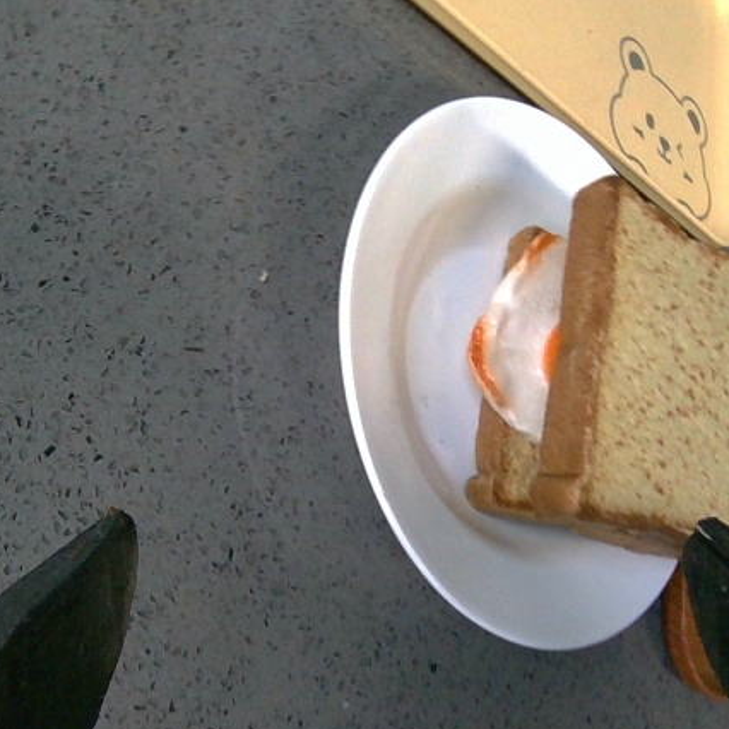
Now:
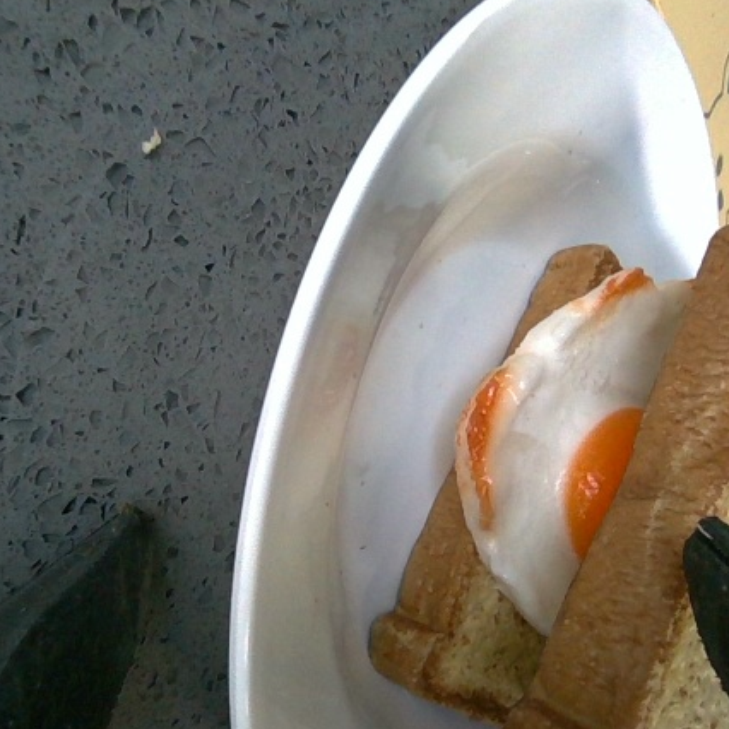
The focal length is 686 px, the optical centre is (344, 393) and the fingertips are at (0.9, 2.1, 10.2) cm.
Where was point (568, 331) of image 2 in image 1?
[513, 283]
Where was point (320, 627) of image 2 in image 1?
[431, 492]
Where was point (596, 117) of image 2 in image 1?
[485, 163]
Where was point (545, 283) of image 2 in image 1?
[507, 260]
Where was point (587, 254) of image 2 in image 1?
[524, 234]
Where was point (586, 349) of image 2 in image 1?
[531, 290]
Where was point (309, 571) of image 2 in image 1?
[410, 461]
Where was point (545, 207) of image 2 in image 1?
[485, 220]
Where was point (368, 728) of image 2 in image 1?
[475, 534]
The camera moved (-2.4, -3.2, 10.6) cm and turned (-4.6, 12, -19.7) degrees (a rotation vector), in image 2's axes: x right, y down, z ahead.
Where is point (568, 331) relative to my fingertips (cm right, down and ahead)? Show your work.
Match in image 1: (513, 283)
Lens distortion: small
Corrected for the turn = (513, 283) rotated by (4.6, -12, 19.7) degrees = (405, 270)
Disparity in x = 405 - 568 = -163 px
Pixels from centre = 405 - 344 = 61 px
Depth = (focal length * move right - pixels from centre * move ahead) / disparity = (686 * (-2.4) - 61 * 10.6) / (-163) = (-1646.4 - 646.6) / (-163) = -2293 / (-163) = 14.1 cm
Right of the camera = (x - centre x) * depth / focal length = (568 - 344) * 14.1 / 686 = 4.6 cm
Down from the camera = (y - centre y) * depth / focal length = (331 - 393) * 14.1 / 686 = -1.3 cm
From the fingertips = (right, down, depth) - fingertips = (4.6, -1.3, 14.1) - (0.9, 2.1, 10.2) = (3.7, -3.4, 3.9) cm
Between the fingers? no
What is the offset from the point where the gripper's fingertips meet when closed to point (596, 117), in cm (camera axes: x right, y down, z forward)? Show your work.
Match in image 1: (485, 163)
Lens distortion: small
Corrected for the turn = (485, 163) rotated by (4.6, -12, 19.7) degrees = (422, 147)
Disparity in x = 422 - 596 = -174 px
Pixels from centre = 422 - 344 = 78 px
Depth = (focal length * move right - pixels from centre * move ahead) / disparity = (686 * (-2.4) - 78 * 10.6) / (-174) = (-1646.4 - 826.8) / (-174) = -2473.2 / (-174) = 14.2 cm
Right of the camera = (x - centre x) * depth / focal length = (596 - 344) * 14.2 / 686 = 5.2 cm
Down from the camera = (y - centre y) * depth / focal length = (117 - 393) * 14.2 / 686 = -5.7 cm
From the fingertips = (right, down, depth) - fingertips = (5.2, -5.7, 14.2) - (0.9, 2.1, 10.2) = (4.3, -7.8, 4.0) cm
Between the fingers? no
